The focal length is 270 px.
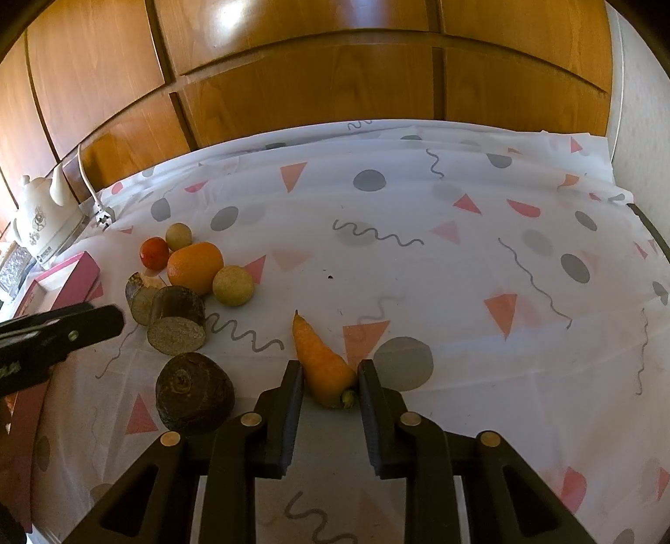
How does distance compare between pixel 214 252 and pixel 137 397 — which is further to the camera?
pixel 214 252

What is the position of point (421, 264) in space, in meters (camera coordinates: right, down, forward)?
(0.055, -0.005, 0.165)

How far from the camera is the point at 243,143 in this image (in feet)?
1.13

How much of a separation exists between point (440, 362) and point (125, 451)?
0.586 ft

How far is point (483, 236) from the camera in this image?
0.18 m

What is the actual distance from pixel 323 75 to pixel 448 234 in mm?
283

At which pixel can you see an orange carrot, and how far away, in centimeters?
(322, 363), 10.9 centimeters

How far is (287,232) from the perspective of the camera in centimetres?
20.6

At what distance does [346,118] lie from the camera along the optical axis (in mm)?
340

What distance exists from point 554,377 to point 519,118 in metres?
0.40

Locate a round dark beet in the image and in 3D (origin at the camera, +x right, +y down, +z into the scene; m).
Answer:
[194, 393], at (-0.062, 0.052, 0.098)

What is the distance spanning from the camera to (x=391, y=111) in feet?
1.07

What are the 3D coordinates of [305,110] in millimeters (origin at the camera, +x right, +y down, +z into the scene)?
(-41, -231, 332)

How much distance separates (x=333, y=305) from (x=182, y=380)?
9.0 cm

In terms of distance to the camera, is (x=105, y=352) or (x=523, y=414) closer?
(x=523, y=414)

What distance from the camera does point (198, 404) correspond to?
0.310 feet

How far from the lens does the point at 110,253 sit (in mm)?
229

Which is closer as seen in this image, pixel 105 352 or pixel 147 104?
pixel 105 352

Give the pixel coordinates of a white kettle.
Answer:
[43,219]

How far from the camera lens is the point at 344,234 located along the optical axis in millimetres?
195
